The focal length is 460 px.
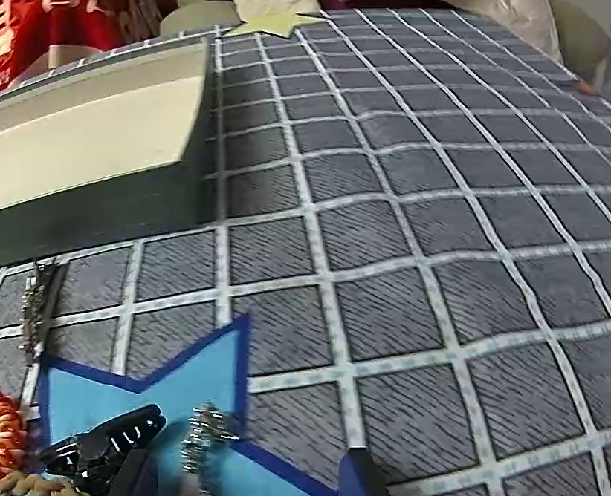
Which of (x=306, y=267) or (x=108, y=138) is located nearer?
(x=306, y=267)

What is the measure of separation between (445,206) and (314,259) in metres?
0.070

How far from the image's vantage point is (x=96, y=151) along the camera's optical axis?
27.3 cm

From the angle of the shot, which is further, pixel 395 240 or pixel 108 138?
pixel 108 138

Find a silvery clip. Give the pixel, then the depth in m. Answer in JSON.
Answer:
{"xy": [201, 459], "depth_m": 0.121}

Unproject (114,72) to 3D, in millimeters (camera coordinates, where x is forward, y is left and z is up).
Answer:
(339, 150, 154)

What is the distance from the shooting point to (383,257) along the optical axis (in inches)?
7.19

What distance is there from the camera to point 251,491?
11.6cm

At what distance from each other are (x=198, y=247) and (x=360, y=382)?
0.308 ft

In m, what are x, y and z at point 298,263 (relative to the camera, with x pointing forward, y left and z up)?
(0.183, 0.003, -0.006)

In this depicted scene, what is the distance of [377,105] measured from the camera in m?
0.287

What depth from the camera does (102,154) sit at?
26.9cm

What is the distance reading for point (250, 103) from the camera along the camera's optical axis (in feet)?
0.993

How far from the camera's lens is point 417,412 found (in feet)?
0.434

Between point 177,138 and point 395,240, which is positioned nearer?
point 395,240

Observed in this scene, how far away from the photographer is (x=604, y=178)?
228mm

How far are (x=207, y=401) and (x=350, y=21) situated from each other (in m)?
0.443

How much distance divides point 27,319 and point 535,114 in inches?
12.80
